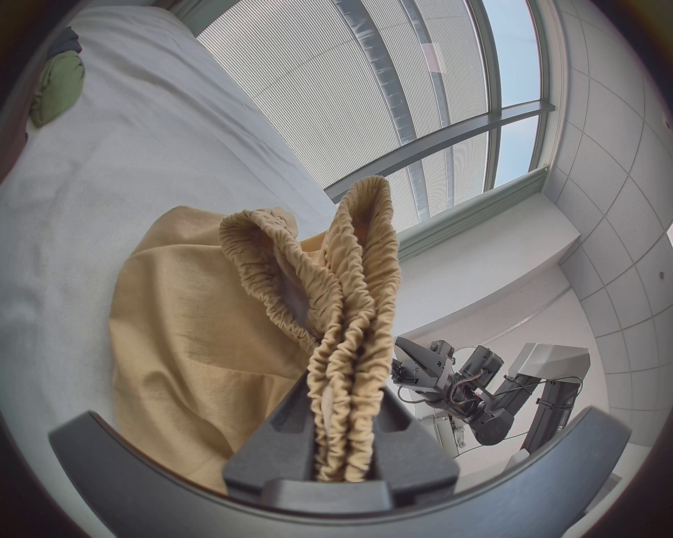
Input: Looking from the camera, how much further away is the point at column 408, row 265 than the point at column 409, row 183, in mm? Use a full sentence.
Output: Relative to the camera, the point at column 408, row 265 is deeper than the point at column 409, row 183 by 627 millimeters.
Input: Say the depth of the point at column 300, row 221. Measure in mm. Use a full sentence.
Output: Looking through the camera, the point at column 300, row 221 is about 544 millimeters away.
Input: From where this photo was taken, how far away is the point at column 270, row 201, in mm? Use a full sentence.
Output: Looking through the camera, the point at column 270, row 201 is about 416 millimeters away.
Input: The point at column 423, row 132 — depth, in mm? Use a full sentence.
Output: The depth of the point at column 423, row 132 is 1093 millimeters.
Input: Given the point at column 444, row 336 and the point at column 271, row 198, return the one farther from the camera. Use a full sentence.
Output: In terms of distance to the camera, between the point at column 444, row 336 and the point at column 271, row 198 the larger belongs to the point at column 444, row 336.
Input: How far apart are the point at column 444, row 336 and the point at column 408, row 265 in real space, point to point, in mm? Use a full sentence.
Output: The distance separating the point at column 444, row 336 and the point at column 408, row 265 is roughly 1096 millimeters.
